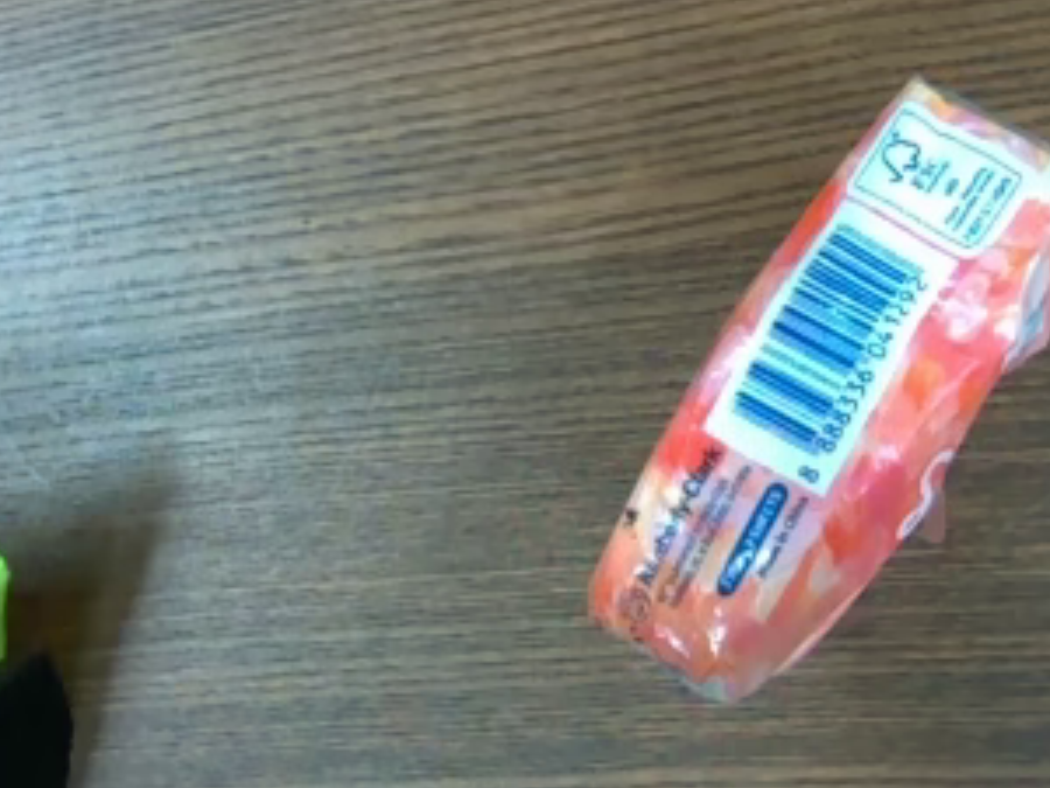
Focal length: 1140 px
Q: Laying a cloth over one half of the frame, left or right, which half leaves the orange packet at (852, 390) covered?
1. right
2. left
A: 1
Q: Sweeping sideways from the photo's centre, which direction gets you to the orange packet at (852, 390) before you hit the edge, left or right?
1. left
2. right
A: 2
